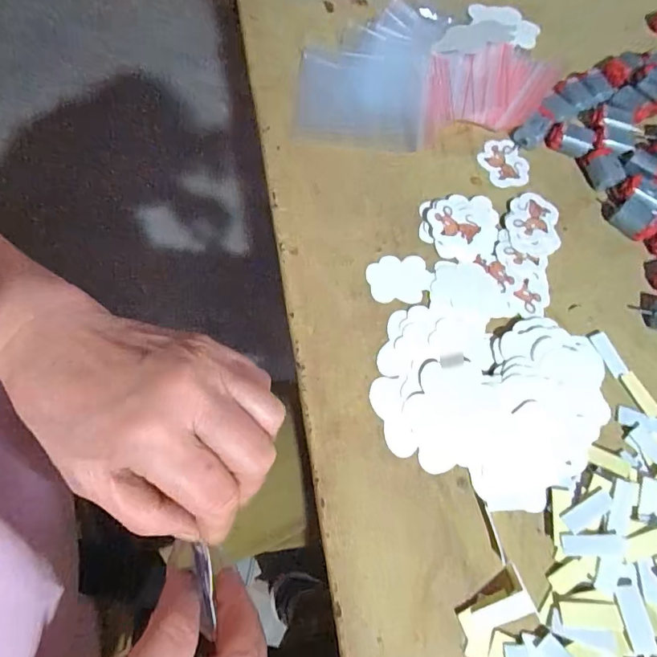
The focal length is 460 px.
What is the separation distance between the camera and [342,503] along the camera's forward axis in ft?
0.83

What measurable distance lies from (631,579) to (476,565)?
7.6cm

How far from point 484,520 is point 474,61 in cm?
33.1

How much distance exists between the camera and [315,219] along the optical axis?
317mm

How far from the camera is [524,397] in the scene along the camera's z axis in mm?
268

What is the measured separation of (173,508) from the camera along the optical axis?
21.7 cm

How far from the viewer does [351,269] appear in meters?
0.31

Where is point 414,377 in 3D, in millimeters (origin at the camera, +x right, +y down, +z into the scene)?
(52, 29, 281)

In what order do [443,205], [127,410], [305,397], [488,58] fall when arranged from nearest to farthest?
[127,410] < [305,397] < [443,205] < [488,58]

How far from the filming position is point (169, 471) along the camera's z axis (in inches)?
7.52

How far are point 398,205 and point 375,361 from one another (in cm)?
11.6

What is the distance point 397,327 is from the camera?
0.959 feet

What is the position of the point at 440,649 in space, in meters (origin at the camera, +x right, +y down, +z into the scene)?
(0.056, 0.160, 0.231)

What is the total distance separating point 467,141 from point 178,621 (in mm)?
349

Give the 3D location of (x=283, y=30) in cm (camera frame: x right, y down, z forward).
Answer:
(-3.8, -24.7, 38.4)

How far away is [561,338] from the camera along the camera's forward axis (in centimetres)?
28.6

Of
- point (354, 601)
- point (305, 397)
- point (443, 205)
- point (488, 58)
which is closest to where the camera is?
point (354, 601)

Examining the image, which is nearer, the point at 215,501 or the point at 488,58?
the point at 215,501

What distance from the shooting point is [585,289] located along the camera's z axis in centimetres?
30.8

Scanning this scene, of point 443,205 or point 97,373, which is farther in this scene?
point 443,205

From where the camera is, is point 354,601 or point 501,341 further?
point 501,341

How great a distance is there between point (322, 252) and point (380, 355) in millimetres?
80

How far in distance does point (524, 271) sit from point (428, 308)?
0.07m
